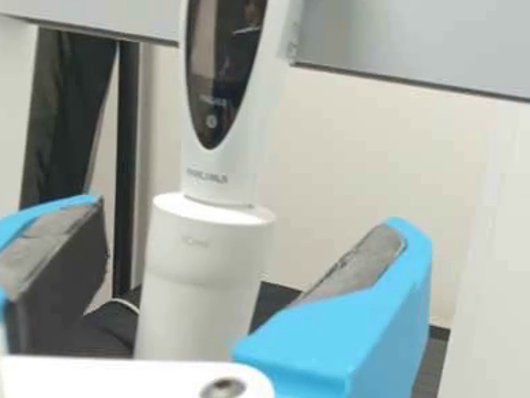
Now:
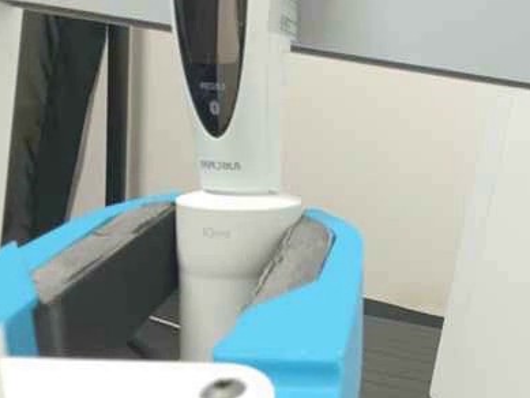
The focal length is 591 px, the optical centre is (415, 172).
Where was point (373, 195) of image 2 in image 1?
[380, 207]
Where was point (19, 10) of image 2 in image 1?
[35, 27]
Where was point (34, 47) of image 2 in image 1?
[46, 60]
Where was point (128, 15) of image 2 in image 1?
[142, 32]
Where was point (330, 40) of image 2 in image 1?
[338, 56]
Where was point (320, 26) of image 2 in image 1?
[329, 42]
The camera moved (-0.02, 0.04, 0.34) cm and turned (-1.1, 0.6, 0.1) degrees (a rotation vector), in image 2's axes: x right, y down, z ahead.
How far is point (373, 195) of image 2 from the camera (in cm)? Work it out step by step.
Same point in image 1: (380, 207)
Lens distortion: small
With the camera's turn undone = (380, 207) rotated by (1.1, -0.6, -0.1) degrees = (374, 196)
Shift in x = 374 - 373 = 1 px, too small to triangulate
Depth by eye ≈ 104.3 cm
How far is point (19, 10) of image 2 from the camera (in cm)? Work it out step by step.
Same point in image 1: (35, 27)
Lens distortion: too large to triangulate
Depth by eye ≈ 23.0 cm
